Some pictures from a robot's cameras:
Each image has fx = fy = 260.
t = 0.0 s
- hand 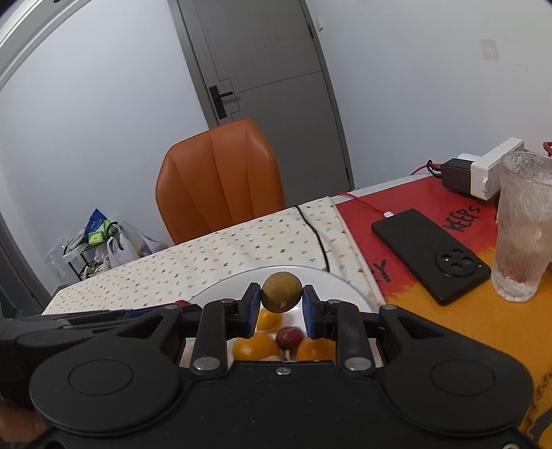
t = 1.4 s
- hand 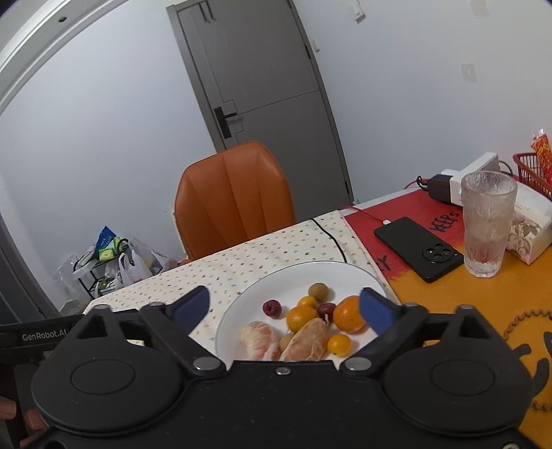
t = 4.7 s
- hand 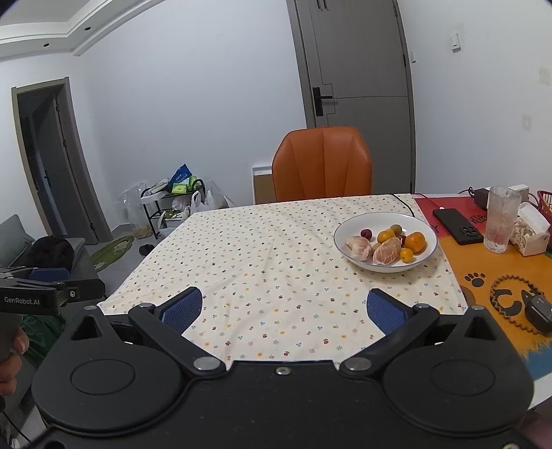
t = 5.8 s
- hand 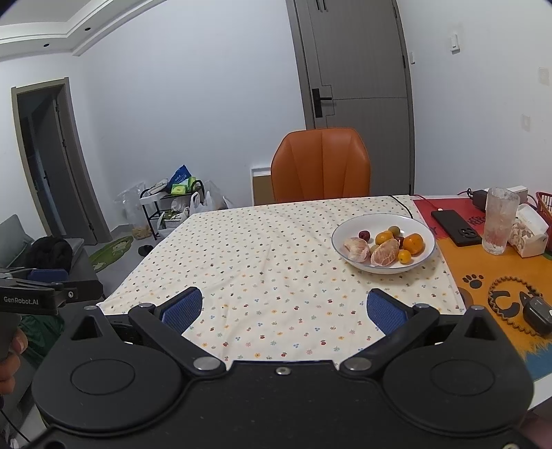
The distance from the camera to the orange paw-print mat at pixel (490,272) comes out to three hundred sixty-nine millimetres.
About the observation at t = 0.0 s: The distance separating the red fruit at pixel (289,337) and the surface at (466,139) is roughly seven hundred fifty-four millimetres.
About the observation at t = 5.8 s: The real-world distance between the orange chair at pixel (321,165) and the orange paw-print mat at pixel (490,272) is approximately nine hundred seventy-eight millimetres.
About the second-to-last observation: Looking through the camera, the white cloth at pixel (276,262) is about five hundred twenty-four millimetres away.
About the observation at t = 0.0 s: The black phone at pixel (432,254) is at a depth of two hundred fifty-three millimetres.
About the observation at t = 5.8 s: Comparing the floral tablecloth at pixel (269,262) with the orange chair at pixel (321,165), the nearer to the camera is the floral tablecloth.
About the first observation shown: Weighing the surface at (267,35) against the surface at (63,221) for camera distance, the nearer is the surface at (267,35).
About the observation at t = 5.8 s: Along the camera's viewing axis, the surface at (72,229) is two thousand six hundred three millimetres out.
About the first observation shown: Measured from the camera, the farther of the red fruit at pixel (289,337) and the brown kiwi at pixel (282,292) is the red fruit.
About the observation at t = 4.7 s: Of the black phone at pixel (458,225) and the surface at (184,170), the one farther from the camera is the surface at (184,170).
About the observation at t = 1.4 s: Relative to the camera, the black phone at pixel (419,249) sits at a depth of three hundred fifty-five millimetres.
